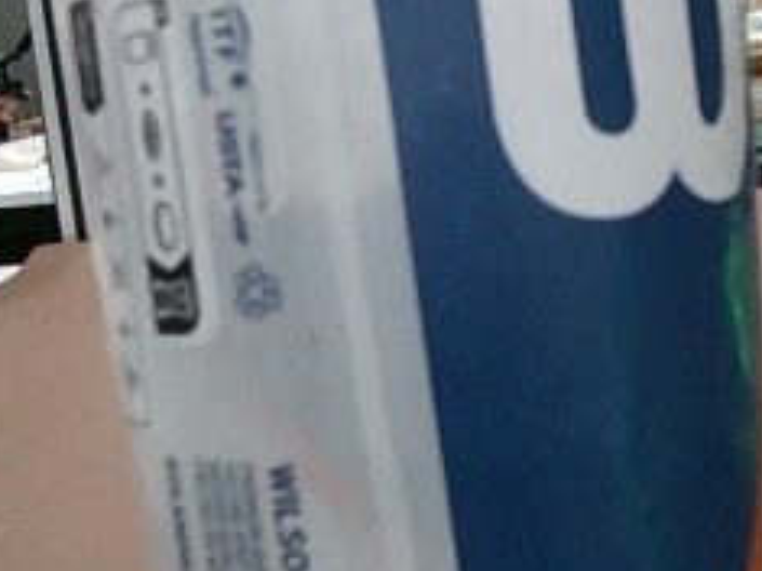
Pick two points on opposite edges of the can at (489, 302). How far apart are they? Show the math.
Real size ≈ 5.7 cm
Edges: (110, 339), (753, 277)
Size in the image = √((753 − 110)² + (339 − 277)²) = 646 px
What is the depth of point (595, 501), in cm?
10.5
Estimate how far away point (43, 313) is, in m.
0.97
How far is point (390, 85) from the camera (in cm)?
9.8
